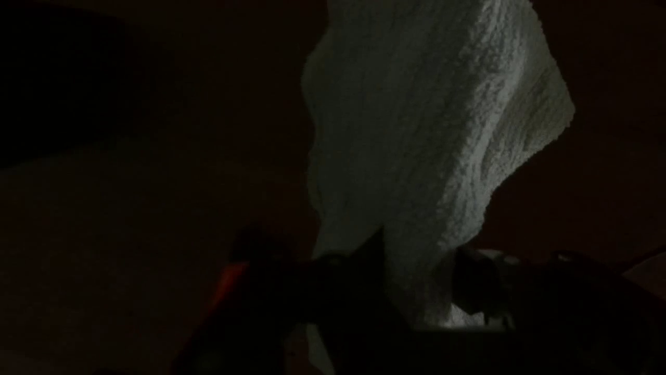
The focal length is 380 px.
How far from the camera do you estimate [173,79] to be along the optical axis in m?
0.252

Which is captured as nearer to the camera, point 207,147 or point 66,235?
point 207,147

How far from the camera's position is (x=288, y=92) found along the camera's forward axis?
247 millimetres

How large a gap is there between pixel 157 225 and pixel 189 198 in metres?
0.037

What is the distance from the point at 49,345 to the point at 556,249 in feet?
1.405

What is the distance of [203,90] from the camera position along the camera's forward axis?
0.252m

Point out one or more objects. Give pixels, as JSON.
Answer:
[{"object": "towel", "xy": [406, 130]}]

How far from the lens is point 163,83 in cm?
25.3

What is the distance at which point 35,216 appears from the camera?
29.9 cm

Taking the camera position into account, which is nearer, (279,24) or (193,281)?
(279,24)

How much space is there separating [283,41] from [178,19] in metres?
0.068

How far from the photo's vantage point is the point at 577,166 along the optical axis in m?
0.243

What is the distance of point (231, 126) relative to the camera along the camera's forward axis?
258mm

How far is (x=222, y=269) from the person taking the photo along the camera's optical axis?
0.973 ft

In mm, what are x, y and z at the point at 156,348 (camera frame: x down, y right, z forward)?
(137, -154, 330)

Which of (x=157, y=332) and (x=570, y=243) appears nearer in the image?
(x=570, y=243)

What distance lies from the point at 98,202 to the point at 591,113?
0.344 meters

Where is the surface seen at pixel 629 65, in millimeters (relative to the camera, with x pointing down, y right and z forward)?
(-72, 171, 221)
